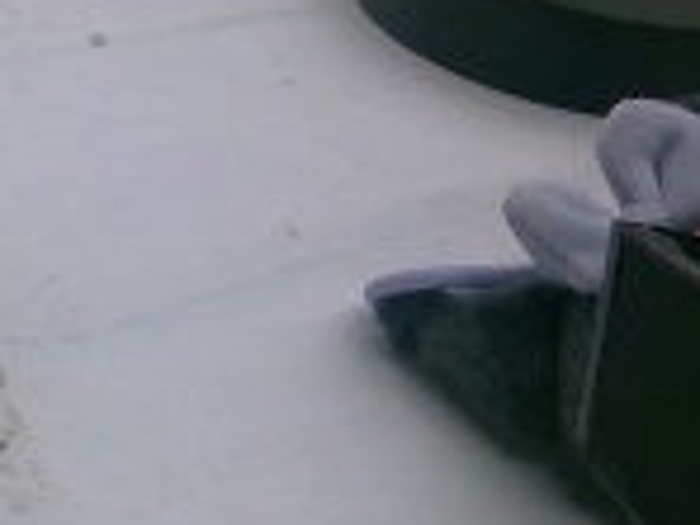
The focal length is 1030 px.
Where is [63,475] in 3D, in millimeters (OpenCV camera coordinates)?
(-51, 38, 179)

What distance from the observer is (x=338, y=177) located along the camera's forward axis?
27.0 centimetres

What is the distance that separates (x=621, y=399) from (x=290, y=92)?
20.6cm

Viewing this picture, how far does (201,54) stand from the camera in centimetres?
30.7

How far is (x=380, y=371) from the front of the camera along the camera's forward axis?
217mm

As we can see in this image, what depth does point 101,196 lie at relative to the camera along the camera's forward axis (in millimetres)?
244

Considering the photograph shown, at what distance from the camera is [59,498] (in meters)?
0.174

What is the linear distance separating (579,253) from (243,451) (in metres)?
0.069

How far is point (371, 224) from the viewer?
25.5 cm

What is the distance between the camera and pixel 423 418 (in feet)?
0.687

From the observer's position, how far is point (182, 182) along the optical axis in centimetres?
25.4

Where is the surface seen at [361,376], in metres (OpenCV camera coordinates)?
(0.001, 0.023, 0.214)

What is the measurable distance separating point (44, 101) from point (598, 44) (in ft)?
0.505

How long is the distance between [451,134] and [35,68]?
0.118 metres

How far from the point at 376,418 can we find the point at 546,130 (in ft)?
0.429

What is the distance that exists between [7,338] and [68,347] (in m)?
0.013

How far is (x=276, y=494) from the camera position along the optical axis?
7.35 inches

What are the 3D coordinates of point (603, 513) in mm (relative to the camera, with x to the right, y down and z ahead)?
(45, 46, 200)
